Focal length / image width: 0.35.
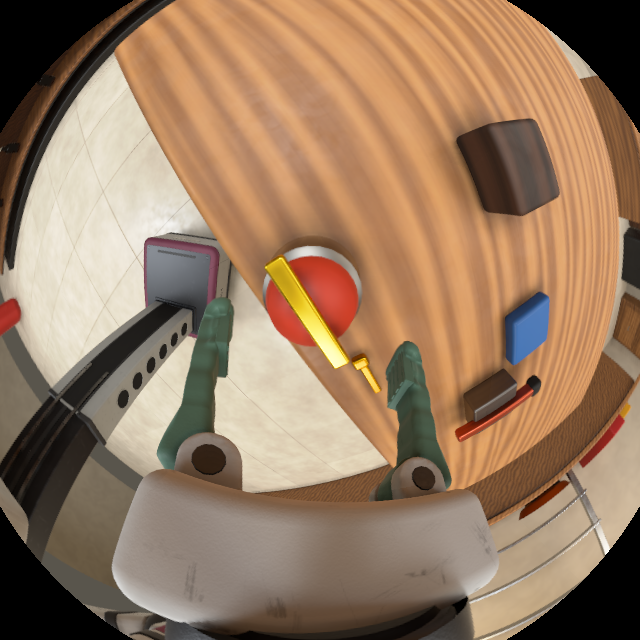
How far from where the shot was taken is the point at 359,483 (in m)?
1.794

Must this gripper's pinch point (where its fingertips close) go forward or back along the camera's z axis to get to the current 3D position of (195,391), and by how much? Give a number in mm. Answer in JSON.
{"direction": "back", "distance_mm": 70}

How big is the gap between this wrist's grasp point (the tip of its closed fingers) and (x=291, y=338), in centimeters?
5.2

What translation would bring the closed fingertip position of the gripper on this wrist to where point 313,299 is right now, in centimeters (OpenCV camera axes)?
(-0.2, -2.7, 2.4)

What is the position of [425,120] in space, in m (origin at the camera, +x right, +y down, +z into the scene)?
(0.117, -0.221, 0.157)

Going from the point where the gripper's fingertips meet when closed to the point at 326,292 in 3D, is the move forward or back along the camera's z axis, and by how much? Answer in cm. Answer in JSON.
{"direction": "forward", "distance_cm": 2.5}

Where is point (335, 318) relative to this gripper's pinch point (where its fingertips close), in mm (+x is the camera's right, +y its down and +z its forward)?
(14, -13, 33)

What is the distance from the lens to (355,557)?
0.077 feet

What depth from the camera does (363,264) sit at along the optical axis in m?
0.234

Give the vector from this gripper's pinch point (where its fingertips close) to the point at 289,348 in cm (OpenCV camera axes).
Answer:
(-16.4, 14.3, 106.9)

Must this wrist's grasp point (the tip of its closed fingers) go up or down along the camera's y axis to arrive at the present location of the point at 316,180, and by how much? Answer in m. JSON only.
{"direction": "up", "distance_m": 0.152}

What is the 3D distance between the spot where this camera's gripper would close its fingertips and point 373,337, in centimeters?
15.6

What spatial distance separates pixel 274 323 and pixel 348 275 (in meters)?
0.071

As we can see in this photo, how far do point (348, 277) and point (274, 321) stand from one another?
6.9cm

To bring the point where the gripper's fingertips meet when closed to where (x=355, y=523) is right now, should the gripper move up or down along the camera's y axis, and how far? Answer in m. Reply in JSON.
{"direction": "down", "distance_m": 0.028}

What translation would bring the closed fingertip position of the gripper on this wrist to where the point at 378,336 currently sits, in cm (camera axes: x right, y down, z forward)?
(7.6, 0.9, 13.9)

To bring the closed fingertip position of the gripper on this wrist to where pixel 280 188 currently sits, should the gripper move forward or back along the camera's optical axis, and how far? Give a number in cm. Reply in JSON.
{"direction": "forward", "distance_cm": 6.2}

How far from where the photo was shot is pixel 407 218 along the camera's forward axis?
0.692 ft

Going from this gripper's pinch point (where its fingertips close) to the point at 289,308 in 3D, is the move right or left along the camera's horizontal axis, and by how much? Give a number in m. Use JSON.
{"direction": "left", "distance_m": 0.020}

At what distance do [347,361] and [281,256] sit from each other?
0.095 metres
